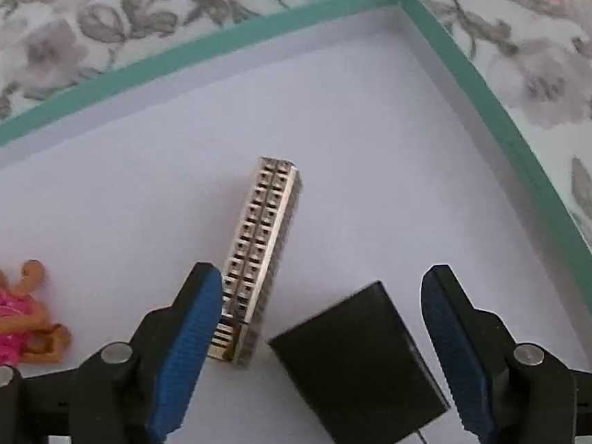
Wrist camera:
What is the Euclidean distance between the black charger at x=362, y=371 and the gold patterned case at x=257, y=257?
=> 55 mm.
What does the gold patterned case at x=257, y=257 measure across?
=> 18 mm.
